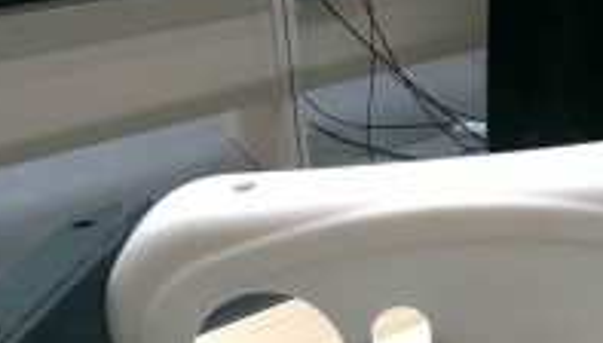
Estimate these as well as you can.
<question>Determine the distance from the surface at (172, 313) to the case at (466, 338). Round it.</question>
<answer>0.03 m.</answer>
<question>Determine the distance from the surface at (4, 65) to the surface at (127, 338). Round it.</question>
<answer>1.53 m.</answer>
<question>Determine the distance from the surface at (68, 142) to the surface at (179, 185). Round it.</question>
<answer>0.55 m.</answer>
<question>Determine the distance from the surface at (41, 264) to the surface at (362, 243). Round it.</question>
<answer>0.04 m.</answer>
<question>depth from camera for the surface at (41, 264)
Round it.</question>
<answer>0.08 m.</answer>
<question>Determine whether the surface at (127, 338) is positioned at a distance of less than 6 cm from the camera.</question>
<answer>No.</answer>
